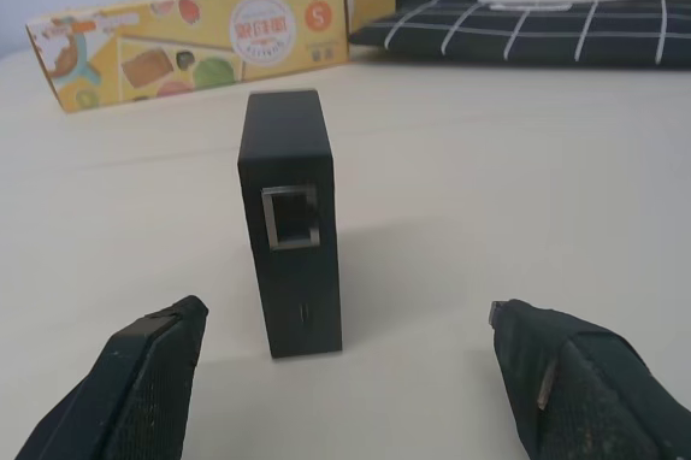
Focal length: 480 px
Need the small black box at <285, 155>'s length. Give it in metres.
0.069
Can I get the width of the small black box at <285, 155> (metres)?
0.018
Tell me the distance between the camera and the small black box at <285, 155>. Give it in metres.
0.093
